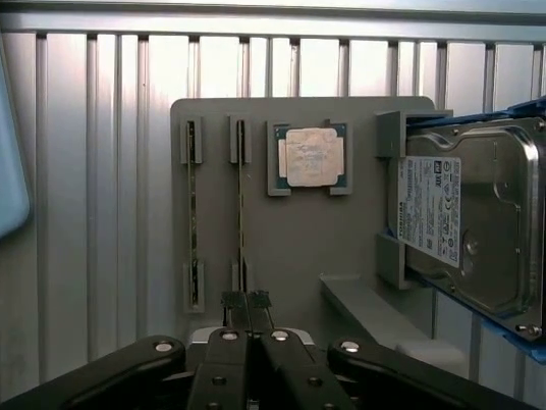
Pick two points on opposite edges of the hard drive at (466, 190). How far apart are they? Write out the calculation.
True size ~ 9.9 cm
Endpoints: (466, 303), (467, 122)
Apparent size = sqrt((467 - 466)**2 + (303 - 122)**2) = 181 px
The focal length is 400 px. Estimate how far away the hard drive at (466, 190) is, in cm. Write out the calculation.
Depth = focal length * true size / apparent size = 400 * 9.9 / 181 = 21.9 cm
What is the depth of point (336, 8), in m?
0.32
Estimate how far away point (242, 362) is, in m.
0.09
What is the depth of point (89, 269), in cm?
32.0
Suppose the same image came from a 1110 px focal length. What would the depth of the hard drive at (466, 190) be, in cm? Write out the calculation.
Depth = focal length * true size / apparent size = 1110 * 9.9 / 181 = 60.7 cm
